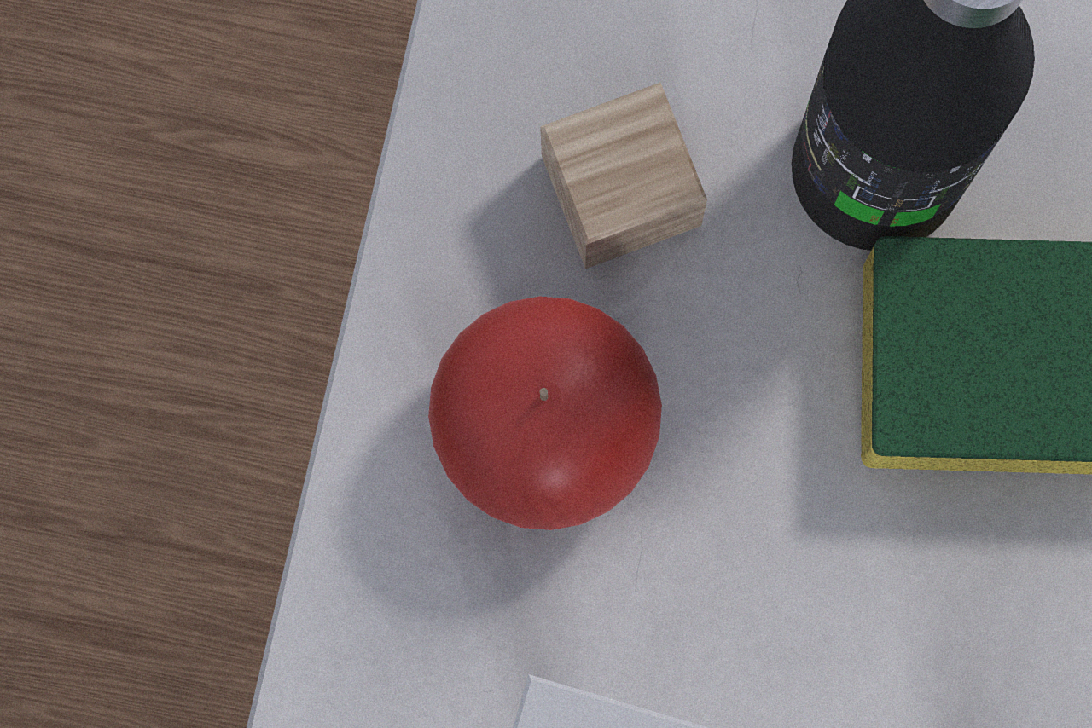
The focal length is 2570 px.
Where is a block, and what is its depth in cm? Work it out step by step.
Pixel: (623, 175)
Endpoints: (558, 199), (688, 150)
Size in pixels = √((688 − 558)² + (199 − 150)²) = 139 px
Real size ≈ 4.6 cm
Distance from the camera = focal length × real size / size in pixels = 2570 × 4.6 / 139 = 85.1 cm
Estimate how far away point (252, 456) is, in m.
1.79
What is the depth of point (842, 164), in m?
0.80
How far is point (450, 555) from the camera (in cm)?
87.2
